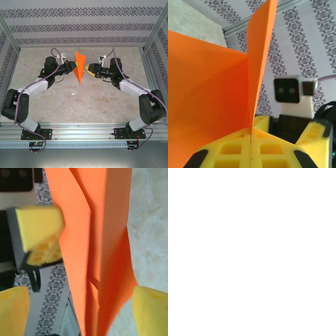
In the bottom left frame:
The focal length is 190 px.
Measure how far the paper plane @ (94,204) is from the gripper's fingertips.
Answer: Around 50mm
